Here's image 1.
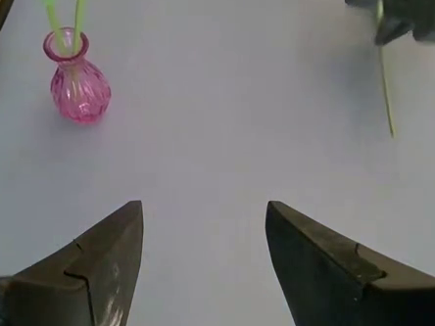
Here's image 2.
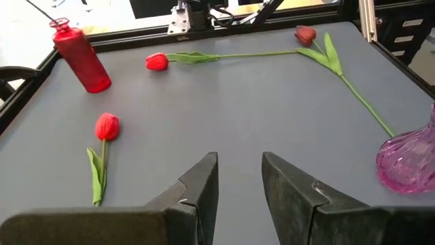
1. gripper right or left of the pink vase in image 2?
Left
